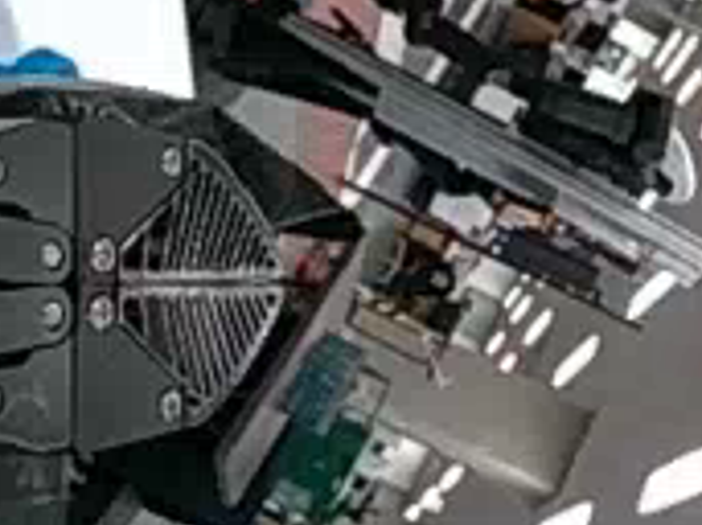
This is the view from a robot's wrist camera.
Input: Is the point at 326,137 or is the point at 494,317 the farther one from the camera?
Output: The point at 494,317.
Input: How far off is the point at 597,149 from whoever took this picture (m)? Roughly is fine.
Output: Around 1.9 metres.
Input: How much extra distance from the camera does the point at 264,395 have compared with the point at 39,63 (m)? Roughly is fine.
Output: Around 2.0 metres.
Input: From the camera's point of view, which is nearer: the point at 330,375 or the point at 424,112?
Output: The point at 424,112.
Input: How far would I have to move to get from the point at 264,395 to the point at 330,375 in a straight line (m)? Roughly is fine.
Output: Around 0.3 metres.
